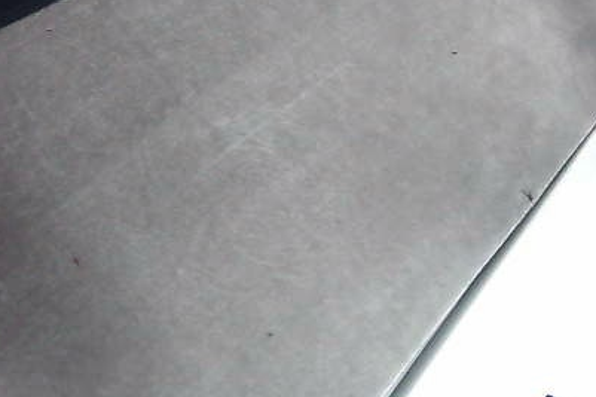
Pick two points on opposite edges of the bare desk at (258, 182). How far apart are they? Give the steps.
True span ≈ 25.2 cm
Edges: (38, 13), (438, 321)
Apparent span = sqrt((438 - 38)^2 + (321 - 13)^2) = 505 px
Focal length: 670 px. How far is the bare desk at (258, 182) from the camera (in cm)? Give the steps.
Distance from the camera = focal length * true span / apparent span = 670 * 25.2 / 505 = 33.4 cm
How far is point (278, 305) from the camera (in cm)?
33.0
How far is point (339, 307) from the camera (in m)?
0.347
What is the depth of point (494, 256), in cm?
41.1
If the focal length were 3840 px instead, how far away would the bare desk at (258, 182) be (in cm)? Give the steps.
Distance from the camera = focal length * true span / apparent span = 3840 * 25.2 / 505 = 191.6 cm
